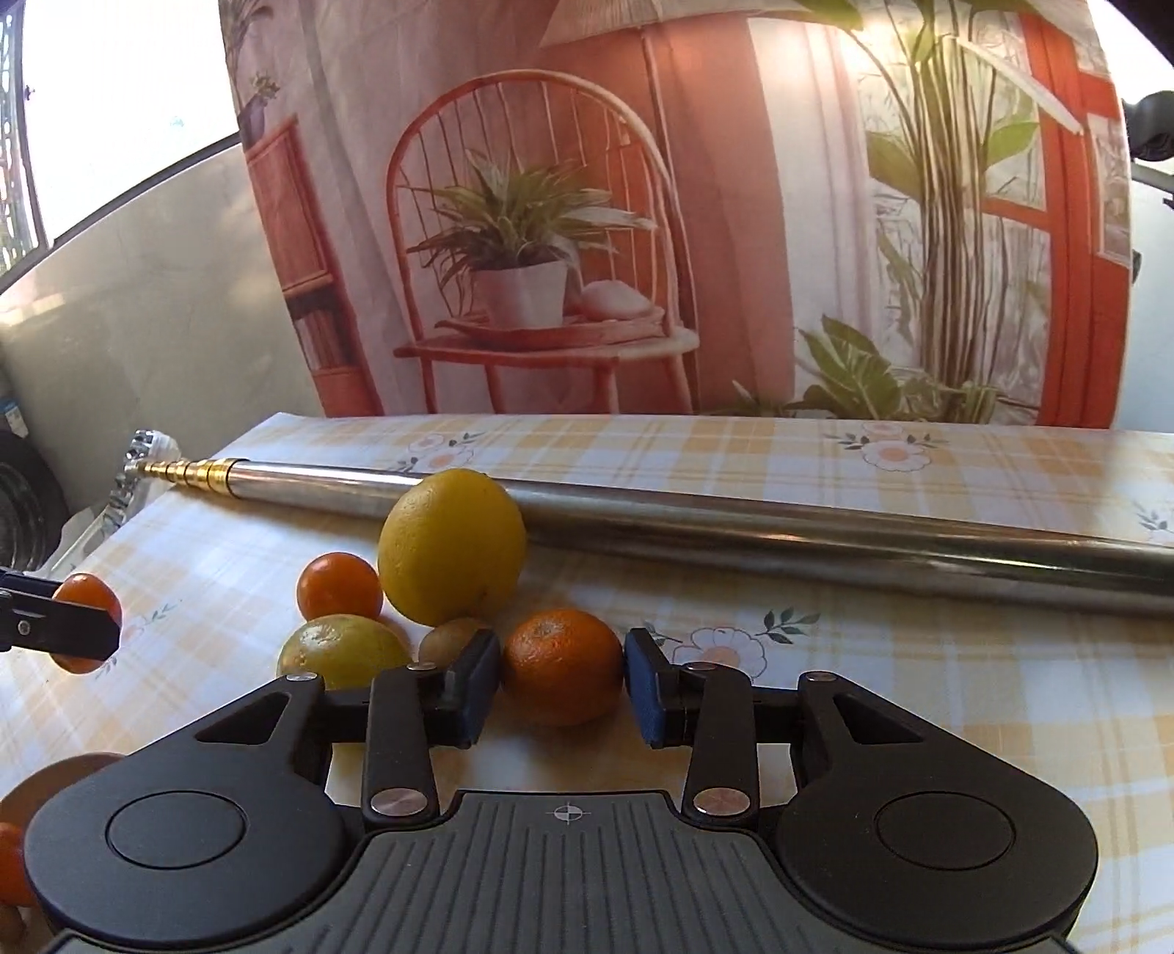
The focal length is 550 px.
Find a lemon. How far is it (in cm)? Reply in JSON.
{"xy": [454, 534], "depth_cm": 18.3}
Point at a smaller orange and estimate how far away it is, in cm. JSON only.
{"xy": [336, 584], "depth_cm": 20.4}
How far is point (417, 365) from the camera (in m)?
0.806
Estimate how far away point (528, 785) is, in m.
0.146
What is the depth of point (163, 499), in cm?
41.9
